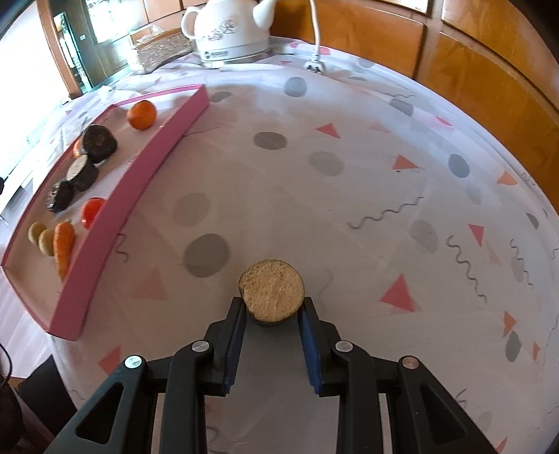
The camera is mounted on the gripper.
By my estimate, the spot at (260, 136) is 20.8 centimeters from the camera.
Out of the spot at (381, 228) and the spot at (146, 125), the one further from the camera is the spot at (146, 125).
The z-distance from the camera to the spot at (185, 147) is 20.4 centimeters.
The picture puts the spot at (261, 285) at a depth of 11.2 centimeters.
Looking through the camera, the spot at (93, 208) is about 13.6 centimeters away.
